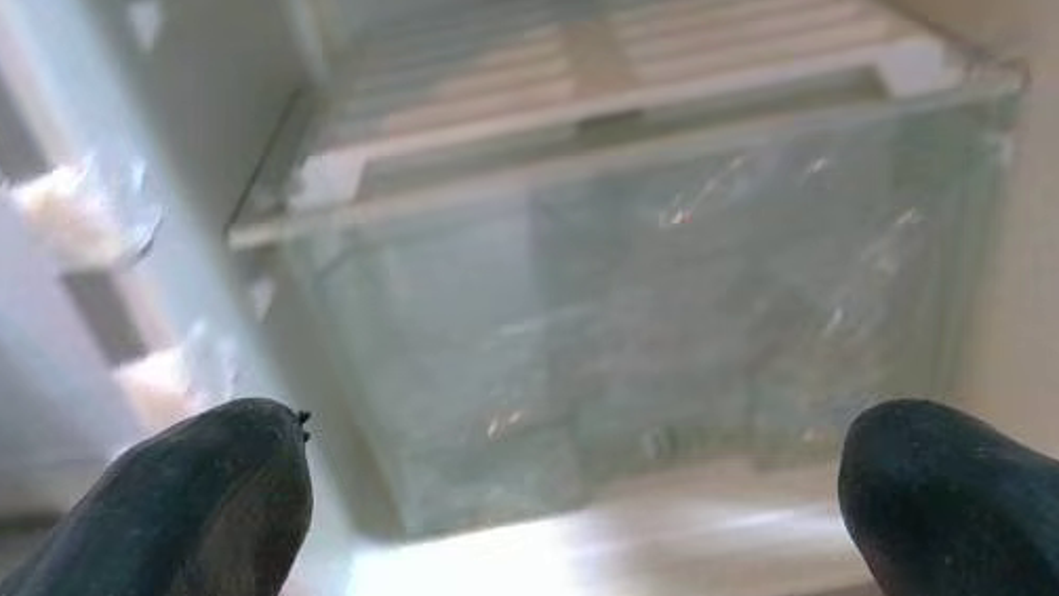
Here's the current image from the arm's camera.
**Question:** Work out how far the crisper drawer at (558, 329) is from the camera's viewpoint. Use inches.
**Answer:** The camera is 18.1 in from the crisper drawer at (558, 329).

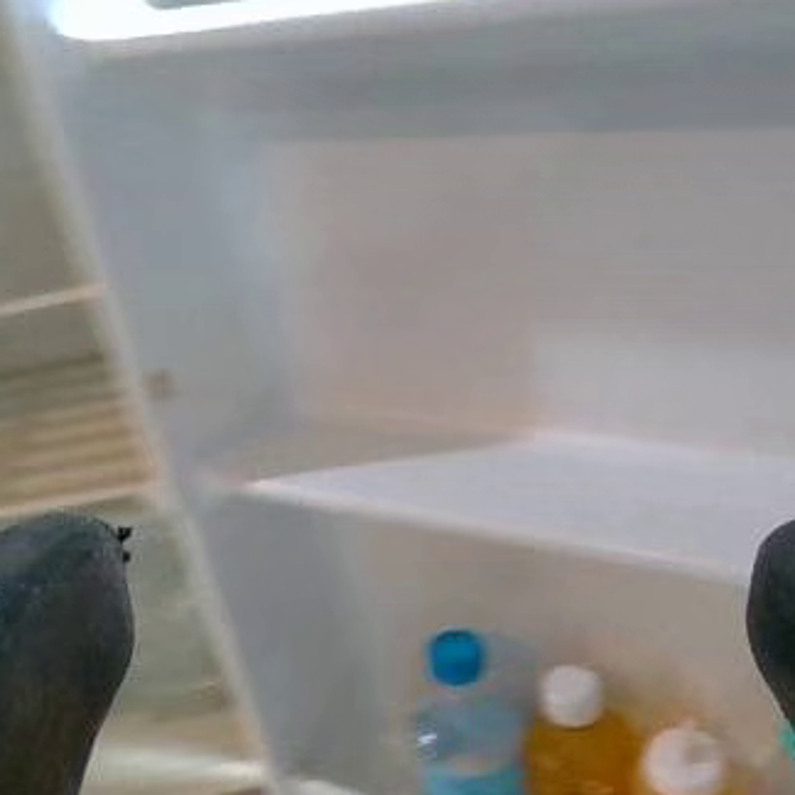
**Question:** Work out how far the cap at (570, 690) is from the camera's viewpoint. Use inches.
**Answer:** The camera is 20.4 in from the cap at (570, 690).

